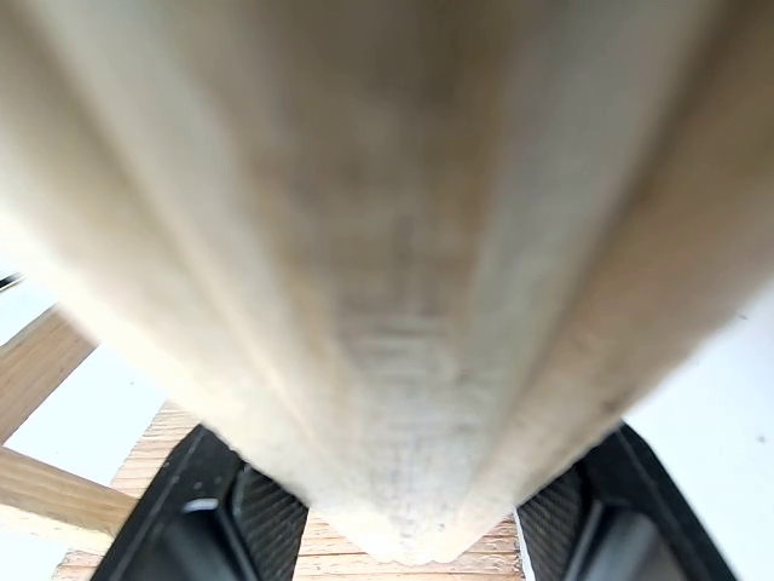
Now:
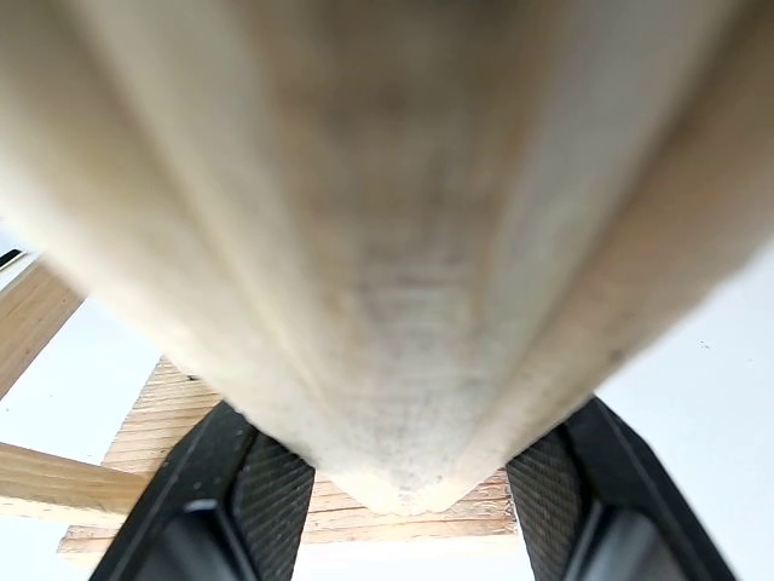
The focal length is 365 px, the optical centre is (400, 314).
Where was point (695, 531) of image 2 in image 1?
on the gripper
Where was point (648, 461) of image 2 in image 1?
on the gripper
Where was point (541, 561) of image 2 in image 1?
on the gripper
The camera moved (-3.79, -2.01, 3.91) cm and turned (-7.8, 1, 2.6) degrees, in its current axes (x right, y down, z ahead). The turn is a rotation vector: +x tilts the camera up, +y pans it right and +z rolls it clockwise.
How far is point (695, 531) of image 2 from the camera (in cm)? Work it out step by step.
Match in image 1: it moves with the camera, so can't triangulate
Depth by eye ~ 5.2 cm
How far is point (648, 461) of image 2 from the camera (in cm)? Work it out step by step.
Match in image 1: it moves with the camera, so can't triangulate
Depth by eye ~ 5.8 cm
